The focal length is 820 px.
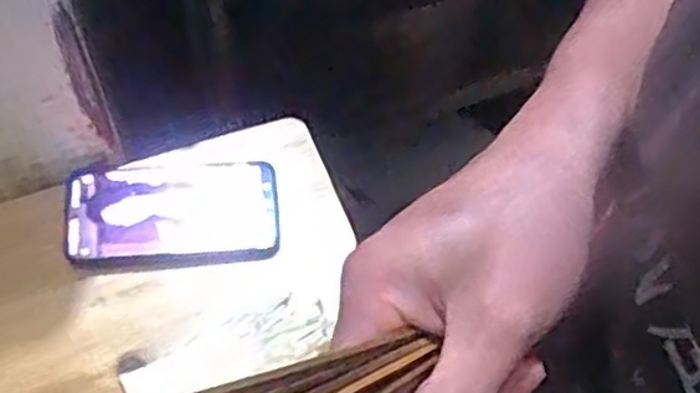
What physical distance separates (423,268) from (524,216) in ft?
0.129

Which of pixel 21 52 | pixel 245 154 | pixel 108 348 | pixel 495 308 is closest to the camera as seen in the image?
pixel 495 308

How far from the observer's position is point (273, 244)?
624mm

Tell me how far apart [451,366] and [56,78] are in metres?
0.382

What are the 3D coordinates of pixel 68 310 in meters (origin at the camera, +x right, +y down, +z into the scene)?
(-0.206, 0.084, 0.599)

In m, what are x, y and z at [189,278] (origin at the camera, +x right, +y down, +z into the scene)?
(-0.121, 0.061, 0.613)

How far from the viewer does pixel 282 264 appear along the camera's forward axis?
616 mm

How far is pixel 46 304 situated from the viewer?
60.2 cm

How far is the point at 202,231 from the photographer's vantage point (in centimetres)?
62.6

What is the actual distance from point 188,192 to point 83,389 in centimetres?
16.5

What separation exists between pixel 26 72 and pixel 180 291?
0.621ft

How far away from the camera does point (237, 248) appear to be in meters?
0.623

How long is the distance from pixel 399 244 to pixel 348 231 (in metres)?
0.344

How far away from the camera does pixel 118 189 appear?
2.079 feet

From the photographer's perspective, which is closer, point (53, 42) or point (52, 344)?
point (53, 42)

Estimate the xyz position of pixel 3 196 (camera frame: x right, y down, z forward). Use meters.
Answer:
(-0.269, 0.000, 0.635)

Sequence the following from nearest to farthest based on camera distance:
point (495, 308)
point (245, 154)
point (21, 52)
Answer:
point (495, 308), point (21, 52), point (245, 154)

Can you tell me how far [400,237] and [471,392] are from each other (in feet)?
0.190

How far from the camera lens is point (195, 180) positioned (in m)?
0.645

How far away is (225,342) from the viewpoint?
580 mm

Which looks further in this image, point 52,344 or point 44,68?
point 52,344

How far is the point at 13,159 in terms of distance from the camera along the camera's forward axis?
1.974 ft

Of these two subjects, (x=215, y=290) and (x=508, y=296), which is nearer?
(x=508, y=296)
